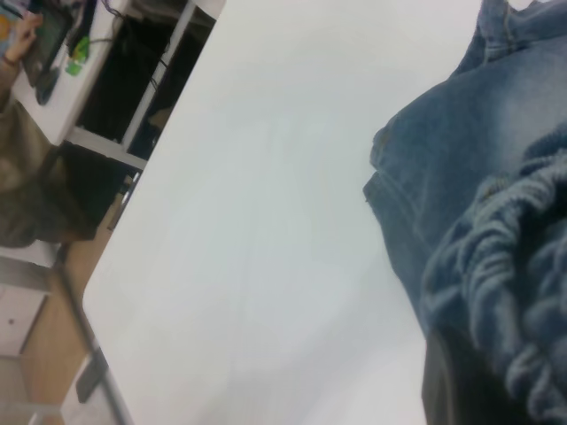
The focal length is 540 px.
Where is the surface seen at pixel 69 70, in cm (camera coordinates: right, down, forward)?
(-58.1, -41.0, 151.0)

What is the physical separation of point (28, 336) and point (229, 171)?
2.741m

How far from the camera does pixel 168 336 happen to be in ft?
1.912

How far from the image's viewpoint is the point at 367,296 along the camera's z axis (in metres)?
0.417

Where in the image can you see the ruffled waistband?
(505,257)

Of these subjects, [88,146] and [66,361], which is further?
[66,361]

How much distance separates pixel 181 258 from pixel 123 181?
1.397 meters

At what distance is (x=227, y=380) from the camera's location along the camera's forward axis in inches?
19.60

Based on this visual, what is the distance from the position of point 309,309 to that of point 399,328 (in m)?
0.090

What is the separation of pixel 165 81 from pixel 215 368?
1.185m

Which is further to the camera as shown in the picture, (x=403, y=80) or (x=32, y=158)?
(x=32, y=158)

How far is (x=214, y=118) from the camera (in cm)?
63.3

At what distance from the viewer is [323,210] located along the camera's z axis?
46.8cm

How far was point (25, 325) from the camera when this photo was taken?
286.3 cm

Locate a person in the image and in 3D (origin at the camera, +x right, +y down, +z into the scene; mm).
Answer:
(27,177), at (-788, -127, 1709)

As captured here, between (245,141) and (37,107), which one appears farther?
(37,107)

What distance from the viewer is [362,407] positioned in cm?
39.2

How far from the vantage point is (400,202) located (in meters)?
0.381

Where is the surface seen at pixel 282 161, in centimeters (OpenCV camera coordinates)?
(0.3, -5.5, 52.3)
